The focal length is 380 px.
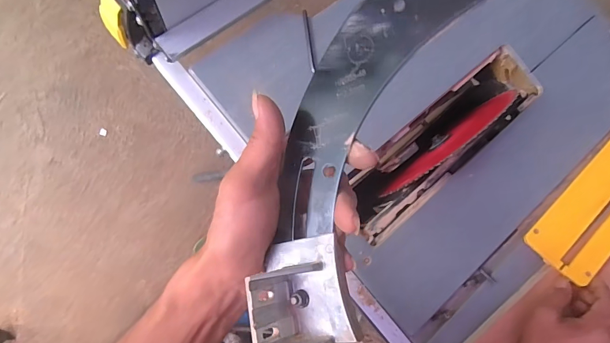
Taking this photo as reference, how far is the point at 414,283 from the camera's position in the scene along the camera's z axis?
0.483 meters

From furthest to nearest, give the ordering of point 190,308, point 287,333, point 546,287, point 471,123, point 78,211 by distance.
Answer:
point 78,211 > point 471,123 > point 546,287 > point 190,308 > point 287,333

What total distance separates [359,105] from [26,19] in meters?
1.504

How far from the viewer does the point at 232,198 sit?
0.793 ft

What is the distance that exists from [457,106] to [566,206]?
0.230 meters

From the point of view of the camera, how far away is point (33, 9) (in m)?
1.333

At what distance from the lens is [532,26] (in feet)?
1.809

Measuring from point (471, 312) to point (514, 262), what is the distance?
0.306ft

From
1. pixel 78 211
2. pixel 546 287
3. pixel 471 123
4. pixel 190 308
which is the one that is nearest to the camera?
pixel 190 308

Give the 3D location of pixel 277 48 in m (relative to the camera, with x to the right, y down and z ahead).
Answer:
(-0.034, -0.156, 0.491)

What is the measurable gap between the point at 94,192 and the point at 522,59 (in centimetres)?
127.3

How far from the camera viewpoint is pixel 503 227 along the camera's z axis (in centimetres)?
51.1

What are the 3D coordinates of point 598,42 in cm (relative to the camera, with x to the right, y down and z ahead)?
(47.2, -20.7, 58.4)

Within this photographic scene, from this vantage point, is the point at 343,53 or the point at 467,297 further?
the point at 467,297

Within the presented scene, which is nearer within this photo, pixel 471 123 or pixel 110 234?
pixel 471 123

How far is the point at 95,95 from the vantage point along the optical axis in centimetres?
132.6

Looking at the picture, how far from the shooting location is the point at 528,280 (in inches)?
19.08

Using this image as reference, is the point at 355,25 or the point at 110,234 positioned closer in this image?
the point at 355,25

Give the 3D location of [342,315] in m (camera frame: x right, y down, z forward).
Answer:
(0.023, 0.089, 0.227)

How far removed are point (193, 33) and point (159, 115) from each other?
0.948 metres

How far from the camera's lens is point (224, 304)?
10.51 inches

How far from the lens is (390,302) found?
47.4 centimetres

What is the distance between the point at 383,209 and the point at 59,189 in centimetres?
118.5
